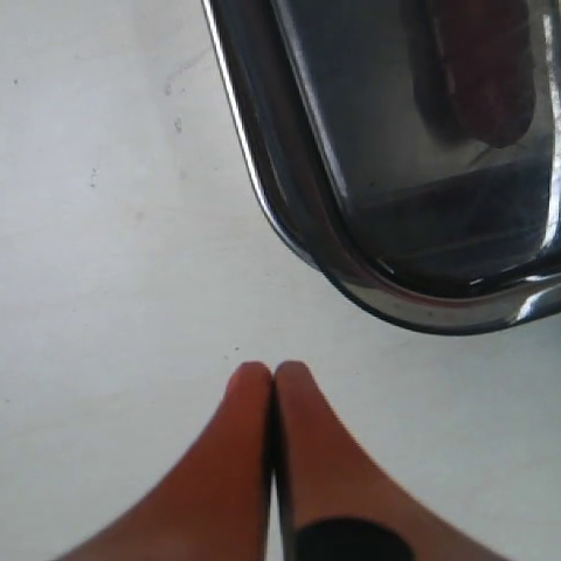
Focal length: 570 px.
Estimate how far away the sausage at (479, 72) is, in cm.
20.5
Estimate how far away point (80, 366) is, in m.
0.23
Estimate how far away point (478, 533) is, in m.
0.24
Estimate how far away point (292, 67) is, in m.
0.20
